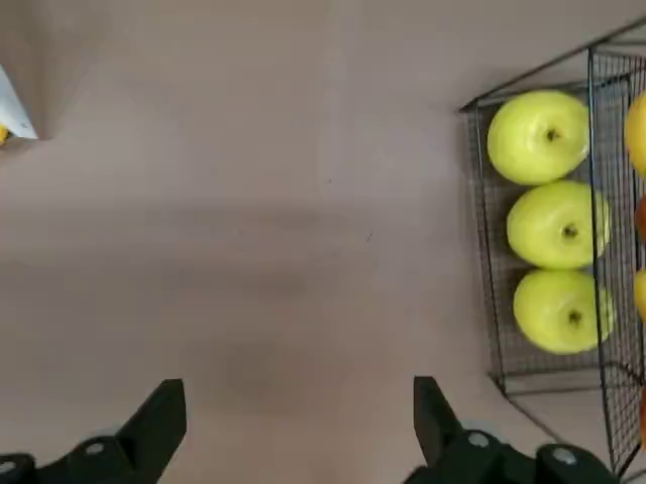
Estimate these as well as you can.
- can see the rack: YES.
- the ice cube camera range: No ice cube visible.
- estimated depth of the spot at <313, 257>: 23 inches.
